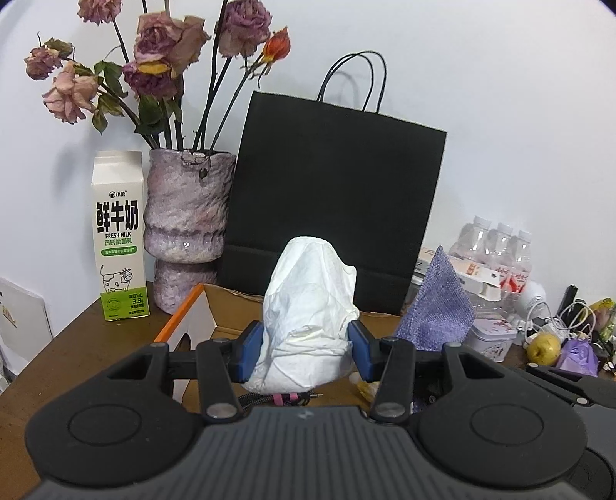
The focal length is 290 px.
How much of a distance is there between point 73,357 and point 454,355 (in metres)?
0.388

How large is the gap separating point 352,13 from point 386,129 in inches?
10.04

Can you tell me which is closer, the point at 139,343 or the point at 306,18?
the point at 139,343

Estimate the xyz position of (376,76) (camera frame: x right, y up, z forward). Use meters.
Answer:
(0.113, 0.292, 0.388)

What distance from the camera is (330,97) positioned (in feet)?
1.320

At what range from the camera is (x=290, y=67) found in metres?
0.384

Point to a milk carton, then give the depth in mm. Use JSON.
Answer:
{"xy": [119, 239], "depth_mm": 314}

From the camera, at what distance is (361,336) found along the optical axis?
0.128 m

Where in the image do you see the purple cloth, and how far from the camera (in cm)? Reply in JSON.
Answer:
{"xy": [435, 307], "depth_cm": 18.2}

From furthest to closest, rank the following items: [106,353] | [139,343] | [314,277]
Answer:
1. [139,343]
2. [106,353]
3. [314,277]

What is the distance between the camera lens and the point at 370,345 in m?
0.115

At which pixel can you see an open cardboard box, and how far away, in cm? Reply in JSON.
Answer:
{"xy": [216, 307], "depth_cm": 37.2}

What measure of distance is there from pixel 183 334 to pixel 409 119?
0.450 metres

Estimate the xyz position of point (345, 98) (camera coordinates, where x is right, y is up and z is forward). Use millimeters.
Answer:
(61, 250, 402)

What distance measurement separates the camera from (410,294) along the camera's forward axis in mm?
396

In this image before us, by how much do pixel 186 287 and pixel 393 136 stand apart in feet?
1.122

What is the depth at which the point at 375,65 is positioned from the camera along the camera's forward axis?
1.253ft

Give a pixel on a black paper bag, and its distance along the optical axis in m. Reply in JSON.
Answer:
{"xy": [335, 200], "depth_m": 0.345}

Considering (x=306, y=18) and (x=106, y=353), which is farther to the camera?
(x=306, y=18)

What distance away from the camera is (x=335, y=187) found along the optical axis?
0.340 m

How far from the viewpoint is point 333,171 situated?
33.5 cm
